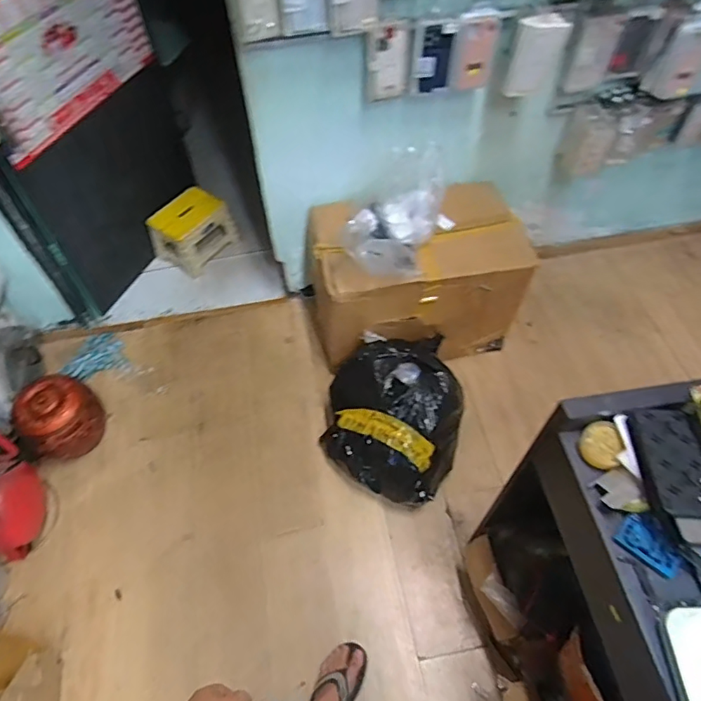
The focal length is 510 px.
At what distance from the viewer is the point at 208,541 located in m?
1.474

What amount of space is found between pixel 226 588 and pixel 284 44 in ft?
4.617

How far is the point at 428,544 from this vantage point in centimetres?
146.3

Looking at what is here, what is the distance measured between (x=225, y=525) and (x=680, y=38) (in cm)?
182.7

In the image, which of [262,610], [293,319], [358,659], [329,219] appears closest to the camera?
[358,659]

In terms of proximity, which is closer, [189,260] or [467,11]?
[467,11]

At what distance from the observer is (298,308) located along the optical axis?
1.912 meters

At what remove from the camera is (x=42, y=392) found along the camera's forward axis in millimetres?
1486

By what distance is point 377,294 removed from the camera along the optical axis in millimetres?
1477

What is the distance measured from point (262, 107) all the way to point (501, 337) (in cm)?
104.9

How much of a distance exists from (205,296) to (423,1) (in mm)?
1293

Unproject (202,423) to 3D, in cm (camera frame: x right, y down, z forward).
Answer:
(-49.2, 24.4, 169.1)

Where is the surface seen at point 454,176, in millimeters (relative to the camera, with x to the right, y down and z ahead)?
(346, -579, 1719)

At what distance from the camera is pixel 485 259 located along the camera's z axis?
147.4cm

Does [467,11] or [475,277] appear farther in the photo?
[475,277]

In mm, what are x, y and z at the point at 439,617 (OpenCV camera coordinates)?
(233, 704, 1365)

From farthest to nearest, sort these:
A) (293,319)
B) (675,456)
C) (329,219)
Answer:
(293,319) → (329,219) → (675,456)

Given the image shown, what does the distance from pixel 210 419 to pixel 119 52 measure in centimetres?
125.5

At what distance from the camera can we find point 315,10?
3.746 feet

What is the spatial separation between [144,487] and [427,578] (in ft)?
2.908

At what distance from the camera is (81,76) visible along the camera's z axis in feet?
5.149

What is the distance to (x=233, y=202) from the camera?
8.773 ft

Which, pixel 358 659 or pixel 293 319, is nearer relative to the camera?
pixel 358 659
